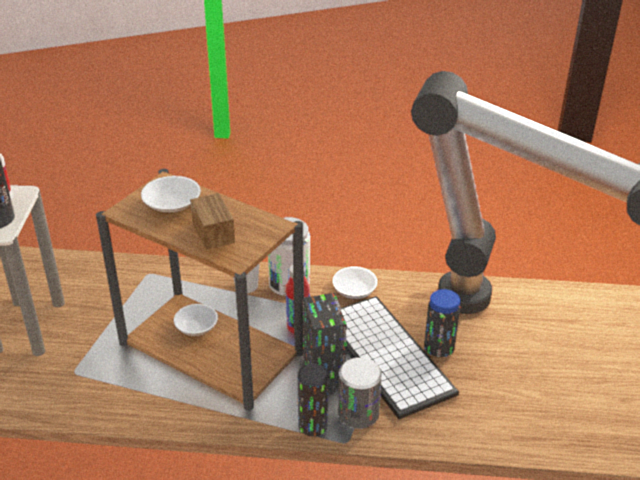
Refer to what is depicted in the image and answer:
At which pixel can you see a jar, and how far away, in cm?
(442, 323), 166.1 cm

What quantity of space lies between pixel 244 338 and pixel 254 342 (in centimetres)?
23.5

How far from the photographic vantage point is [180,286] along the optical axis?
183.5cm

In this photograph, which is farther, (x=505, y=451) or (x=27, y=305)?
(x=27, y=305)

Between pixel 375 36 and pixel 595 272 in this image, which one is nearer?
pixel 595 272

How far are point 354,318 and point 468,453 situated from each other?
1.229 ft

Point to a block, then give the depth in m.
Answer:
(212, 221), 1.461 m

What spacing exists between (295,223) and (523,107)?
292.7cm

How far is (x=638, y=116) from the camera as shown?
416.0 cm

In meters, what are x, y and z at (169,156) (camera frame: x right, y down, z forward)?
(-0.653, -0.362, 3.861)

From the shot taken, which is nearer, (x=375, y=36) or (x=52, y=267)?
(x=52, y=267)

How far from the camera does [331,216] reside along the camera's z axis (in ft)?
11.524

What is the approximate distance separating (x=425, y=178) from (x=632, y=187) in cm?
226.6

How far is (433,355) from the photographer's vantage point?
171.6cm

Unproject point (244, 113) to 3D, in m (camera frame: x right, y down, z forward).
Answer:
(-0.353, -0.592, 4.164)

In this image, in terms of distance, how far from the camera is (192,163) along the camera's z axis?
381.7 cm

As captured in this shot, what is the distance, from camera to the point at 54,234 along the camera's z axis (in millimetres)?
3410

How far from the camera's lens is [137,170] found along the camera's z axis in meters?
3.771

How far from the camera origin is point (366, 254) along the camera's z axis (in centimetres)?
332.1
